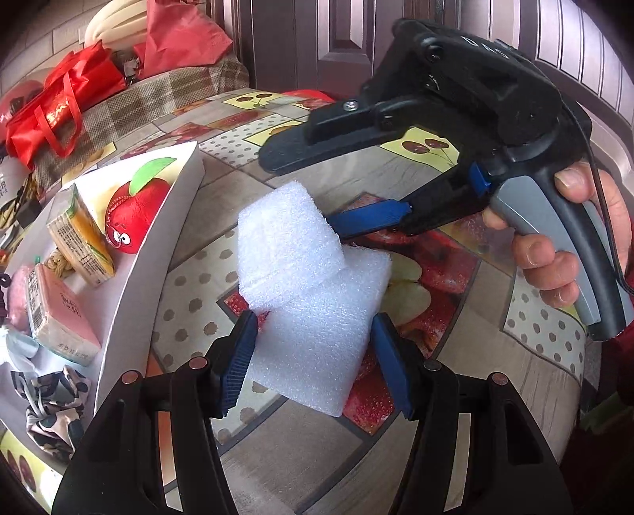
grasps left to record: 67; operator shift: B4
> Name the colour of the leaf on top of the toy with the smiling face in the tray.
Bright green
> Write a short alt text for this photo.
A hand holds a black and grey gripper tool over a patterned tabletop, beside a tray of small items.
> What's the depth of the foam at pixel x=312, y=301 in this frame (centimetres)? Digits only.
11.2
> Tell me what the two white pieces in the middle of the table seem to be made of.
They seem to be made of soft packing foam.
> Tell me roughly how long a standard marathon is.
A standard marathon is about 42.2 kilometres long.
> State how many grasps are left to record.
There are 67 grasps left to record.
> How far away does the spot at pixel x=247, y=129 sit from the point where this was shot (centimetres)? Digits only.
33.3
